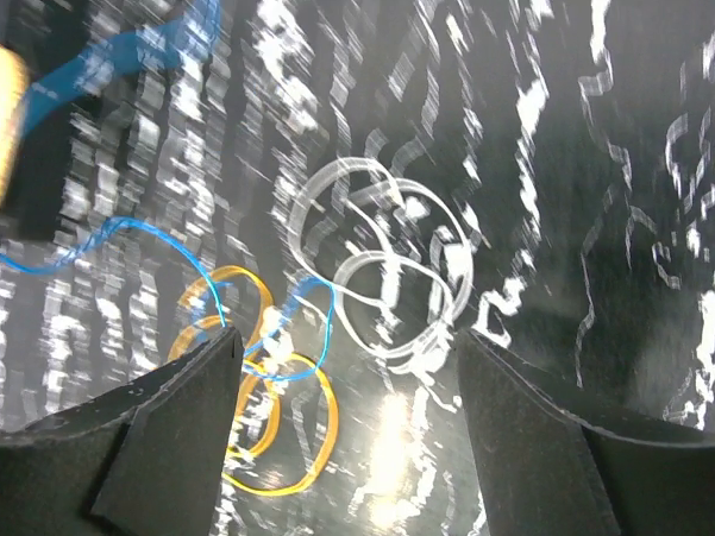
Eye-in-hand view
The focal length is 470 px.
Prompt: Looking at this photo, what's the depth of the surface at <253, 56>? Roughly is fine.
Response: 42 cm.

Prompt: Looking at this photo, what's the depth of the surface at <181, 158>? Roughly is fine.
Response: 45 cm.

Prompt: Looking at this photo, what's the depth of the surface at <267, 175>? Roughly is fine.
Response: 40 cm.

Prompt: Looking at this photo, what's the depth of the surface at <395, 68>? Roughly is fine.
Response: 35 cm.

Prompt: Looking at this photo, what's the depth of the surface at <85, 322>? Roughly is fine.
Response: 50 cm.

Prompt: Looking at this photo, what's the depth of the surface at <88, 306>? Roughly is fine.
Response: 50 cm.

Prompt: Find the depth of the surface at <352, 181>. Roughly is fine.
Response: 36 cm.

